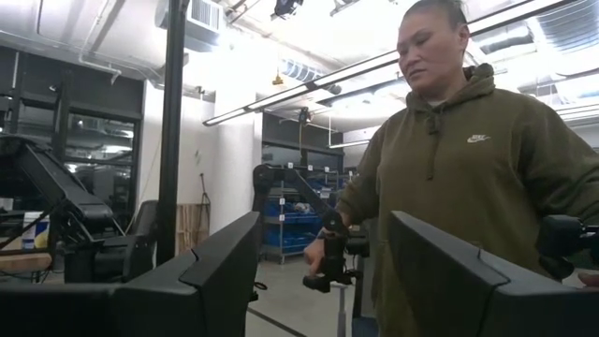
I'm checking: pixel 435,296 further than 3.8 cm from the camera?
Yes.

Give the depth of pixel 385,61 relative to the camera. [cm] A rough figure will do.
283 cm.

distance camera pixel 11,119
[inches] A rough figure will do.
159 in.

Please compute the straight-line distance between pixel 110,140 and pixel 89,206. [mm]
4956 mm.

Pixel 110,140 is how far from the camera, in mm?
4688 mm.

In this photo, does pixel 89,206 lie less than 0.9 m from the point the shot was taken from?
Yes.

